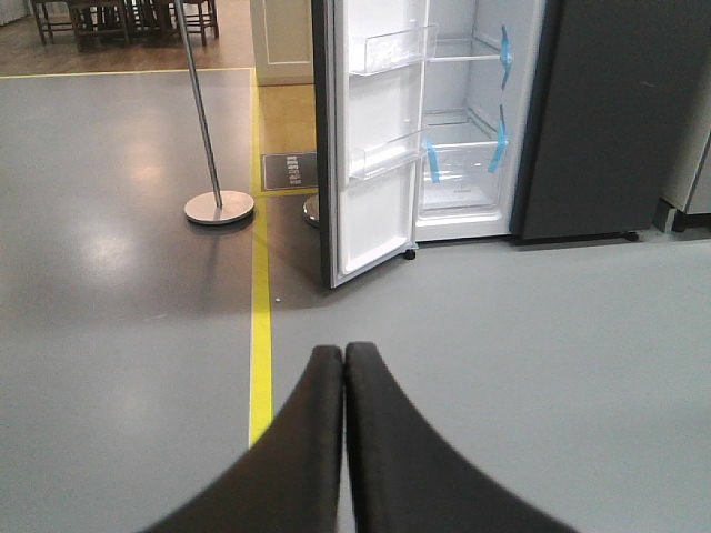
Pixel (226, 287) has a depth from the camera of 172.3 centimeters.
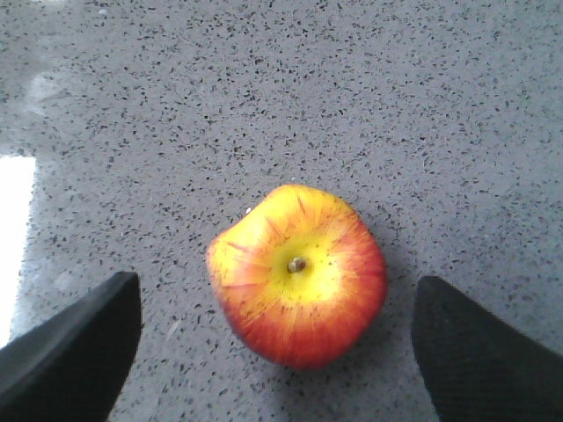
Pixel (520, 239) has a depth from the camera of 23.1 centimeters.
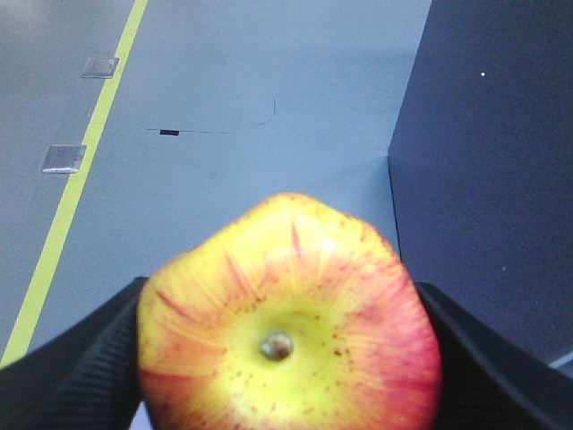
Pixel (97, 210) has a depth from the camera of 131.6 centimeters.
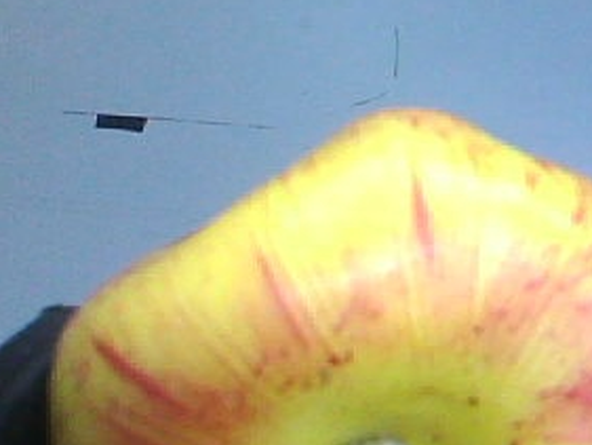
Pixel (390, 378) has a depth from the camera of 10.3 centimeters.
